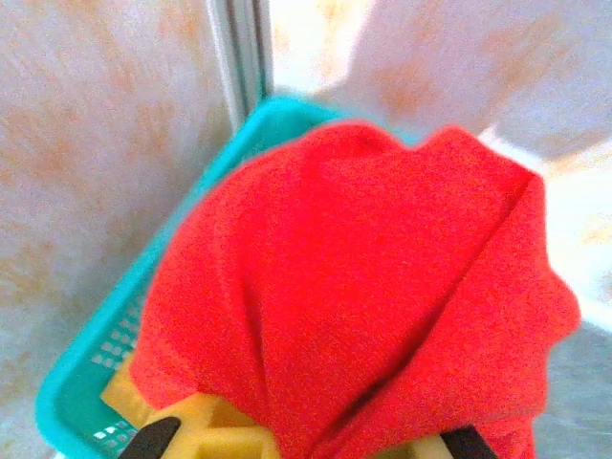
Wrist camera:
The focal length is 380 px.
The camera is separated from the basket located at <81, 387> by 278 mm.
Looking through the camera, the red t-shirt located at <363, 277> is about 78 mm away.
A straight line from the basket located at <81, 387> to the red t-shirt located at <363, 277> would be 288 mm long.
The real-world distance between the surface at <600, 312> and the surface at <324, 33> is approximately 406 mm.
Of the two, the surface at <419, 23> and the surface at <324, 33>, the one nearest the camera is the surface at <419, 23>.
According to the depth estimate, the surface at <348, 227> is 86 mm from the camera.
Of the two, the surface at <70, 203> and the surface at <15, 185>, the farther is the surface at <70, 203>.
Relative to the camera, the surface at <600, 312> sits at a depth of 404 mm.
